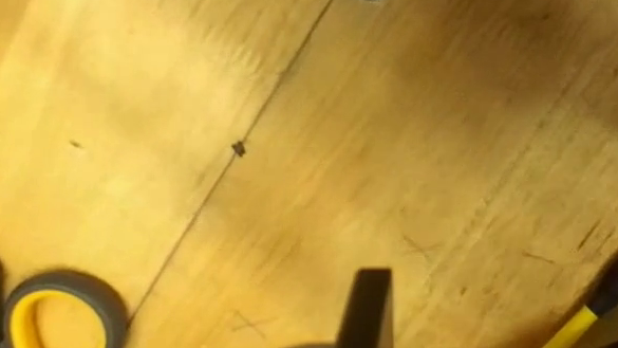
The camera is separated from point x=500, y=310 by 10.6 in.
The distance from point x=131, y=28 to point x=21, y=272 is 3.9 in.
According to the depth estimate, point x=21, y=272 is 11.7 in from the camera.
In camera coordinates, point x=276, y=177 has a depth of 10.5 in.
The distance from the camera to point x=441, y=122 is 9.8 in.
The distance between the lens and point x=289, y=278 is 11.0 in.
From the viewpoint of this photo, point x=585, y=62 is 9.3 in away.
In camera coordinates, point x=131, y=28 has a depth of 10.2 in.
